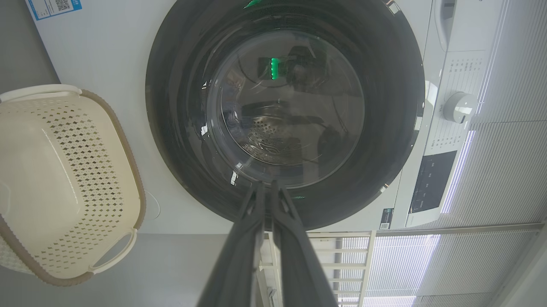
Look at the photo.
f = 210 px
Planning a pinch grasp on the dial: how wide is it (millimeters)?

59

